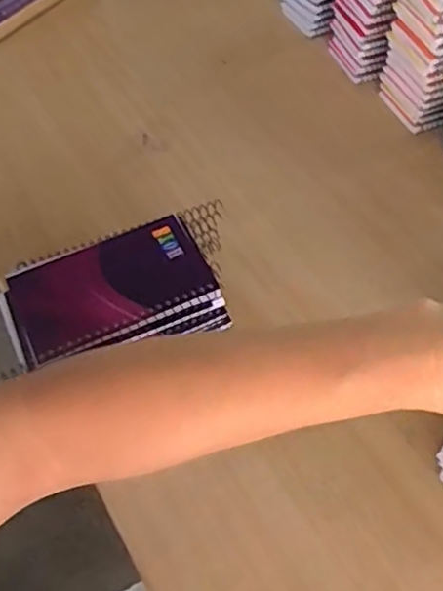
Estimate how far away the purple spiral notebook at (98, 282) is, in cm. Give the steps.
Endpoints: (10, 334), (208, 263)
Actual size ≈ 14.6 cm
Size in the image = √((208 - 10)² + (334 - 263)²) = 210 px
Focal length ≈ 660 px
Distance = focal length × actual size / size in the image = 660 × 14.6 / 210 = 45.9 cm
